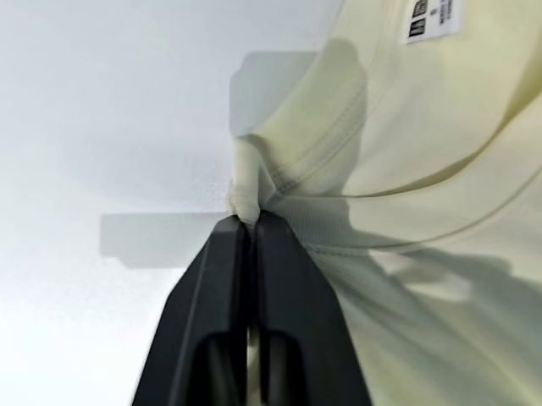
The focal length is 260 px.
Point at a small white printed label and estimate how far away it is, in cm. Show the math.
Pixel: (430, 19)
Edge pixels: (411, 21), (460, 21)
Span in pixels = 460 - 411 = 49 px
Actual span: about 1.8 cm
Depth = focal length * actual span / span in pixels = 260 * 1.8 / 49 = 9.6 cm
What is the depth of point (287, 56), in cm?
10.3
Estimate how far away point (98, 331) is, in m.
0.101
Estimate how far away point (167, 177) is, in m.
0.103
